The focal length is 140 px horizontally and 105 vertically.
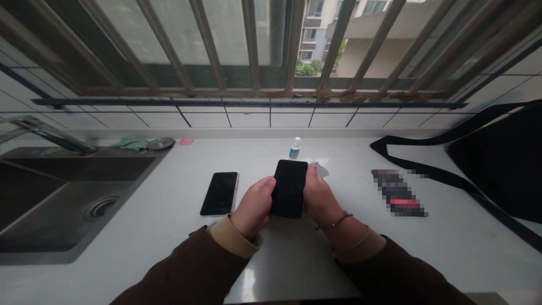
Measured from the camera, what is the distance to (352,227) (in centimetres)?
22.2

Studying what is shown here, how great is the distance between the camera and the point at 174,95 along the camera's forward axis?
412mm

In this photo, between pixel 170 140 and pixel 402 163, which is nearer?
pixel 402 163

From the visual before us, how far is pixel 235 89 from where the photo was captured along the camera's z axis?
41.2 cm

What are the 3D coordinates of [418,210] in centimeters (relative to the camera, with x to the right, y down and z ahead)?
(33.3, 17.8, 31.5)

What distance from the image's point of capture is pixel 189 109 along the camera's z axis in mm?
448

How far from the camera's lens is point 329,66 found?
1.194ft

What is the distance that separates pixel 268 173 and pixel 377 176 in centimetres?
32.6

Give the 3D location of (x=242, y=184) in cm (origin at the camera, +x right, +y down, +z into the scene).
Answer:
(-9.2, 11.7, 38.5)

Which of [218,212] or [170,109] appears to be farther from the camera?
[170,109]

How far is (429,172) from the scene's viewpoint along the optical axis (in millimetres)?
427

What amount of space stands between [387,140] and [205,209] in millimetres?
679

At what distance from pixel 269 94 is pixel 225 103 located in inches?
5.70

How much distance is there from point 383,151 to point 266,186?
0.487 metres

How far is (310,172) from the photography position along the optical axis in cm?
29.1

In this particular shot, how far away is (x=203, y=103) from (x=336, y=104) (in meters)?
0.429

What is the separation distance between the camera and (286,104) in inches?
17.30

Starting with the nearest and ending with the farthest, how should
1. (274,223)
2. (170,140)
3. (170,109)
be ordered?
(274,223), (170,109), (170,140)

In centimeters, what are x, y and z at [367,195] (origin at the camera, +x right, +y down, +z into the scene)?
(24.7, 15.0, 36.2)

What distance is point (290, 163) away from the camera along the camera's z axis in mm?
337

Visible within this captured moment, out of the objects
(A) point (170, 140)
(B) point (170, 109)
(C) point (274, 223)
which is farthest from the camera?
(A) point (170, 140)

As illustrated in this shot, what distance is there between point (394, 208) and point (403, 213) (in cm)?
2.2
